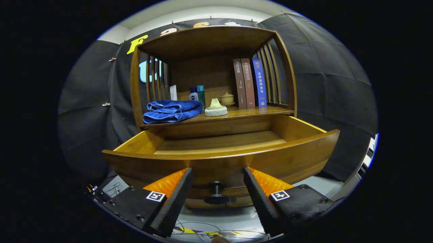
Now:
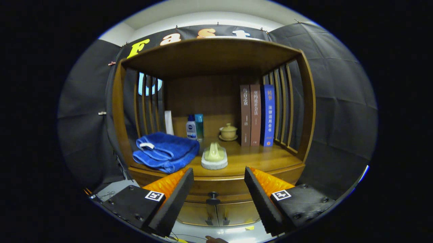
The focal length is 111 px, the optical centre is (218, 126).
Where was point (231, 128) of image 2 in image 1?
[229, 95]
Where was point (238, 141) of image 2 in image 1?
[236, 105]
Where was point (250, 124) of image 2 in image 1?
[244, 87]
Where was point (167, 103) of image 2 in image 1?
[171, 82]
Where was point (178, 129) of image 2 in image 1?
hidden
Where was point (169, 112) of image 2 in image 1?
[174, 86]
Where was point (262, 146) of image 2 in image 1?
[257, 106]
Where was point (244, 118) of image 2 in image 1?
[239, 82]
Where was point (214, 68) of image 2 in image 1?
[210, 49]
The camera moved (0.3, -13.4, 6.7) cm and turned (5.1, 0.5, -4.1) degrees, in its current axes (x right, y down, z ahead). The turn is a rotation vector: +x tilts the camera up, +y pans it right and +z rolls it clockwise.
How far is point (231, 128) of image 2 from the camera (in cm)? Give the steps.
In image 1: (229, 95)
Lens distortion: too large to triangulate
Estimated depth ≈ 47.3 cm
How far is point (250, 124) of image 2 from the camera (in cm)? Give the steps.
In image 1: (244, 87)
Lens distortion: too large to triangulate
Estimated depth ≈ 40.2 cm
